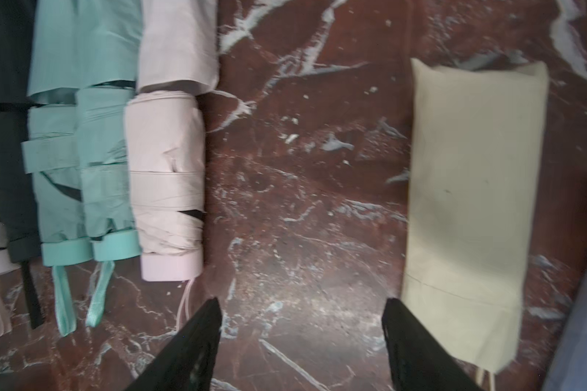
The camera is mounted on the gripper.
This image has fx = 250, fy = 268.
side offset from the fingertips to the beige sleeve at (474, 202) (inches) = right: 3.9
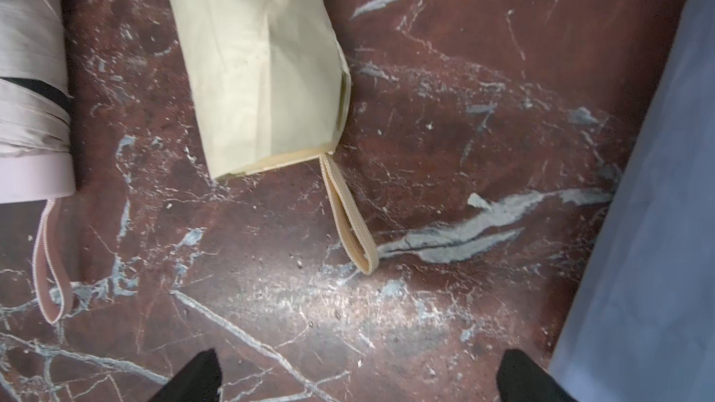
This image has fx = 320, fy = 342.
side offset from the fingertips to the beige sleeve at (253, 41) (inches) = left: 1.5
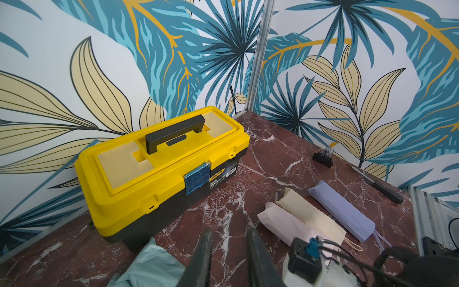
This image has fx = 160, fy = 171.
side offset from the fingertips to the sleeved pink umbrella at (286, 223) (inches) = right: 5.6
